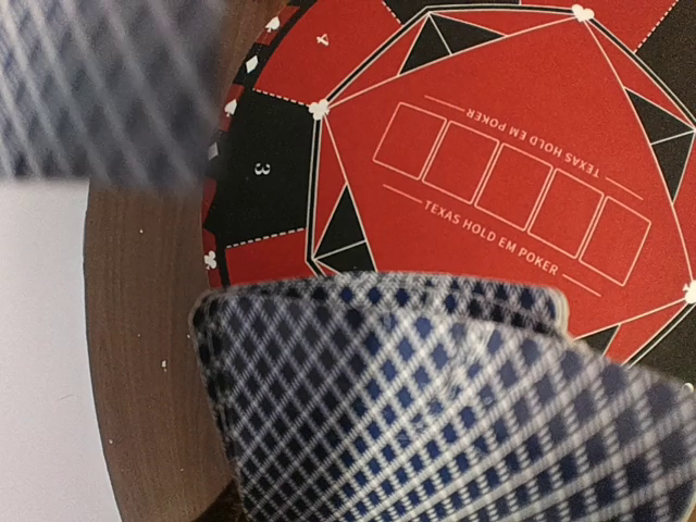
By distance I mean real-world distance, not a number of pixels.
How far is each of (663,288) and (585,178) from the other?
0.088 metres

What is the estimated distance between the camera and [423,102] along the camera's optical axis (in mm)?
224

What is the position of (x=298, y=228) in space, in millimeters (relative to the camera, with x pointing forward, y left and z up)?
(262, 44, 31)

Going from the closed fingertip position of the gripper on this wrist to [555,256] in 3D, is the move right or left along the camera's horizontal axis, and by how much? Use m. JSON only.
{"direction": "right", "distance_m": 0.119}

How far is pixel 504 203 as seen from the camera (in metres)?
0.211

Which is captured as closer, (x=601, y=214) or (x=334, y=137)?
(x=601, y=214)

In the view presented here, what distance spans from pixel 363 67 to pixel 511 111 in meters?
0.109

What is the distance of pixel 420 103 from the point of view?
0.225m

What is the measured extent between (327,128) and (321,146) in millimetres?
14

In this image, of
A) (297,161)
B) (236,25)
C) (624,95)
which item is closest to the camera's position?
(624,95)

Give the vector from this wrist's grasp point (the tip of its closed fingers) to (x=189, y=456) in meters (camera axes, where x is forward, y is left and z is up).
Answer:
(0.234, 0.180, -0.144)

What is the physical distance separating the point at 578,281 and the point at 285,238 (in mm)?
203

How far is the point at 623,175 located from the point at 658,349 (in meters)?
0.114

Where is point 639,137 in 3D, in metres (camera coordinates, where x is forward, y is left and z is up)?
(0.175, -0.180, 0.086)

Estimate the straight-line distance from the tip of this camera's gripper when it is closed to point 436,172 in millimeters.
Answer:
182

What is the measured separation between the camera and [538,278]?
20.6cm

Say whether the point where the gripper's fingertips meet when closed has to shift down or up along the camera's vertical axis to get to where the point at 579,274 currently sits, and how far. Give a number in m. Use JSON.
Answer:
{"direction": "up", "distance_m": 0.050}

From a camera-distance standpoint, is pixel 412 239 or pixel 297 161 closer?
pixel 412 239

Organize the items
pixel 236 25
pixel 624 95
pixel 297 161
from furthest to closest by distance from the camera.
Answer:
pixel 236 25, pixel 297 161, pixel 624 95

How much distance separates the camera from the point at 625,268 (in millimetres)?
185

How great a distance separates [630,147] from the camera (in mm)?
178

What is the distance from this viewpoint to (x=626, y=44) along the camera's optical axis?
17.0 cm

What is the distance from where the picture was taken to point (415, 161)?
0.229m

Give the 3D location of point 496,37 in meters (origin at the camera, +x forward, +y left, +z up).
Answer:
(0.203, -0.094, 0.160)

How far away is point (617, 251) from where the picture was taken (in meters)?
0.187

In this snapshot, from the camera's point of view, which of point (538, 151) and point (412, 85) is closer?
point (538, 151)

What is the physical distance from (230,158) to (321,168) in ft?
0.288
